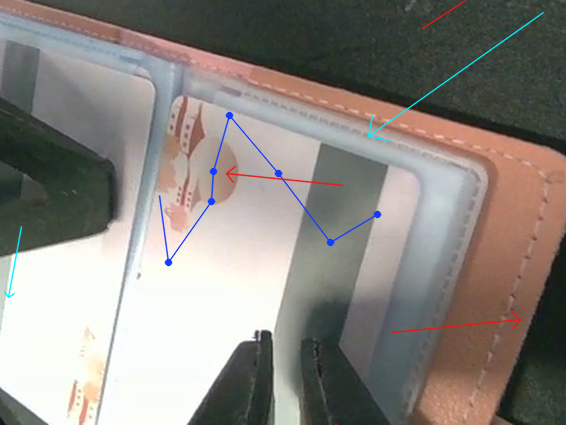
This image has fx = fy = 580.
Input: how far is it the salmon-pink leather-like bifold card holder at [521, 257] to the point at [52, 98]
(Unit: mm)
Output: That's roughly 106 millimeters.
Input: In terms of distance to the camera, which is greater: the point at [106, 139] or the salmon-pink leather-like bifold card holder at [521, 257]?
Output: The point at [106, 139] is more distant.
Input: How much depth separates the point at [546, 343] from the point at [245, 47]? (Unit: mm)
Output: Close to 26 millimeters.
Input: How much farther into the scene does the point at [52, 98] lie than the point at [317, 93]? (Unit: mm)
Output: 33 millimeters behind.
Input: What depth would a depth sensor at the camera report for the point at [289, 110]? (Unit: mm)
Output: The camera is 97 millimeters from the point at [289, 110].
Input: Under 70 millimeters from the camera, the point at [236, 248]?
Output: No.
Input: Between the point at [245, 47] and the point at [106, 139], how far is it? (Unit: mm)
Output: 37 millimeters or so.
